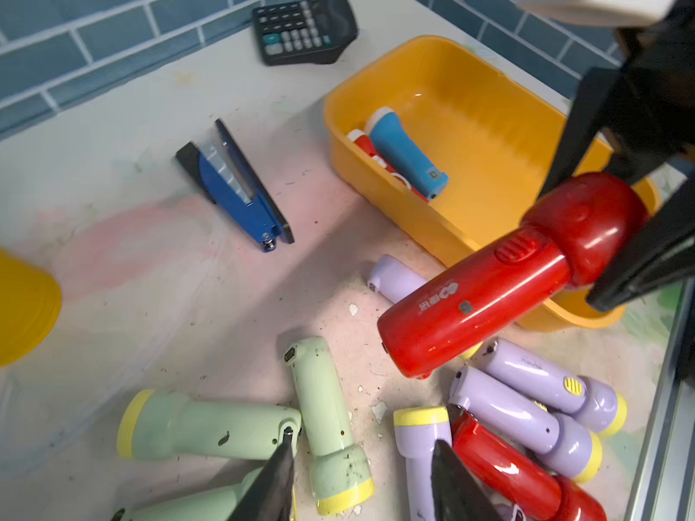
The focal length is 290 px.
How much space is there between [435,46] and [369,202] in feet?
0.720

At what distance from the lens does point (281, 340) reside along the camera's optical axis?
0.275 m

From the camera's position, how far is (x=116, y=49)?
393 millimetres

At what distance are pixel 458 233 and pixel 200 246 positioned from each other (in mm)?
255

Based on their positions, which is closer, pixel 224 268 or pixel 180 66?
pixel 224 268

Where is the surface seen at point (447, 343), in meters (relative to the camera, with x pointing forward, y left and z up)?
(0.121, -0.043, -0.034)

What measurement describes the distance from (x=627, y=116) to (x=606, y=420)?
0.236 metres

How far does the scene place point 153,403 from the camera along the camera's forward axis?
0.206 meters

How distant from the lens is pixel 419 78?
0.423m

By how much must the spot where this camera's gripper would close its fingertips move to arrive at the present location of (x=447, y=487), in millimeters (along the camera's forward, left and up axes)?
(-22, -20, 2)

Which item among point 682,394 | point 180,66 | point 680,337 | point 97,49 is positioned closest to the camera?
point 682,394

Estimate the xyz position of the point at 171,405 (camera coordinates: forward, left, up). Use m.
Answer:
(0.209, 0.125, -0.097)

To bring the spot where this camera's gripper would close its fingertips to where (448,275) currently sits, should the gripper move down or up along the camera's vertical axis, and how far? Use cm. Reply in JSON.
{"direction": "up", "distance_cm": 4.9}

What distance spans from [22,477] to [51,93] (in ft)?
1.247

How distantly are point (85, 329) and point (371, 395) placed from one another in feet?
0.841

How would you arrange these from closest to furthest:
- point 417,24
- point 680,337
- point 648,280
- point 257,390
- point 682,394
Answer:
1. point 648,280
2. point 257,390
3. point 682,394
4. point 680,337
5. point 417,24

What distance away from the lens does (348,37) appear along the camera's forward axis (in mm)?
435

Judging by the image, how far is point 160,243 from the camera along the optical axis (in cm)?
30.6

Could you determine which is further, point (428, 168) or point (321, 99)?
point (321, 99)

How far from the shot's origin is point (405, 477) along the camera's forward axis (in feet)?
0.771

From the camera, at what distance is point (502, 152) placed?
0.413 m

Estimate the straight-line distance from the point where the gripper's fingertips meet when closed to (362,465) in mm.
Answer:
142

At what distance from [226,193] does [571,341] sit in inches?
15.67

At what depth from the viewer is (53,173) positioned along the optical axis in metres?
0.330

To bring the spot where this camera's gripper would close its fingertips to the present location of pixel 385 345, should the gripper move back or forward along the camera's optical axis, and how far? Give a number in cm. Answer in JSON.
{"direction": "forward", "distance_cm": 3.9}

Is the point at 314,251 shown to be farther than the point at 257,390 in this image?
Yes

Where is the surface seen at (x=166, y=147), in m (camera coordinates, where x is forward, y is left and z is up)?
(0.362, 0.211, 0.122)
